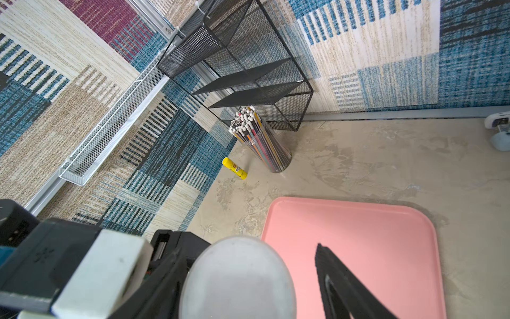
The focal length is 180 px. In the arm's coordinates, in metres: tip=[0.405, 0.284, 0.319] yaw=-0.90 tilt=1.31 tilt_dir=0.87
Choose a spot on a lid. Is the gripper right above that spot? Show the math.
Lid: at (237, 278)
Going straight down, the gripper lands at: (254, 260)
Error right in the picture ≈ -0.008 m
Error up in the picture ≈ -0.007 m
Picture right, in the arm's axes = (cos(yaw), sin(yaw)) = (cos(-0.90), sin(-0.90)) = (0.622, -0.783)
Picture up, in the arm's axes = (-sin(yaw), cos(yaw)) = (0.783, 0.622)
Move = error right * picture right + error up * picture up = -0.008 * (0.622, -0.783) + (-0.007) * (0.783, 0.622) = (-0.010, 0.002) m
New position = tip + move = (0.405, 0.284) + (-0.010, 0.002) = (0.395, 0.286) m
Length of the move = sqrt((-0.010)^2 + 0.002^2) = 0.010 m
Lined up (within 0.02 m)? 0.010 < 0.02, so yes
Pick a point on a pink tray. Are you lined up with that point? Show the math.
Pink tray: at (359, 234)
Going straight down, the gripper lands at: (254, 260)
Error right in the picture ≈ 0.025 m
Error up in the picture ≈ 0.109 m
Picture right, in the arm's axes = (cos(yaw), sin(yaw)) = (cos(-0.90), sin(-0.90)) = (0.622, -0.783)
Picture up, in the arm's axes = (-sin(yaw), cos(yaw)) = (0.783, 0.622)
Move = error right * picture right + error up * picture up = 0.025 * (0.622, -0.783) + 0.109 * (0.783, 0.622) = (0.101, 0.048) m
New position = tip + move = (0.405, 0.284) + (0.101, 0.048) = (0.506, 0.332) m
Length of the move = sqrt(0.101^2 + 0.048^2) = 0.112 m
Lined up (within 0.02 m)? 0.112 >= 0.02, so no
